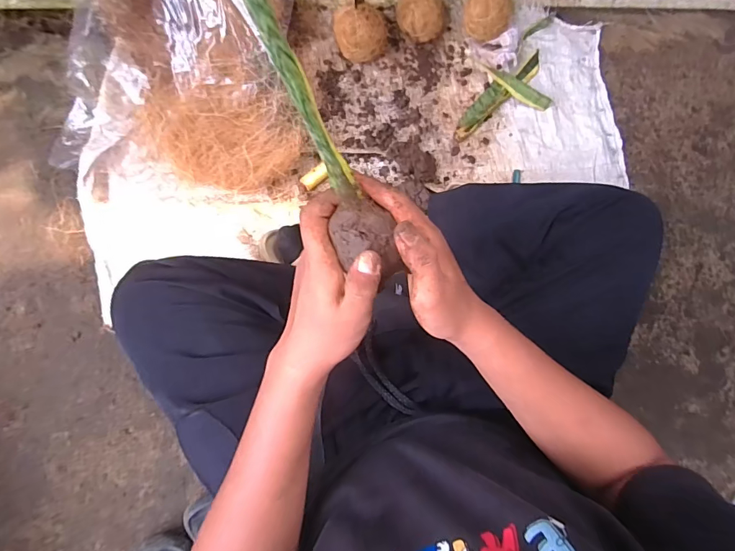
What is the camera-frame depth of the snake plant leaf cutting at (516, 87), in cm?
76.3
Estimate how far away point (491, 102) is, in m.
0.746
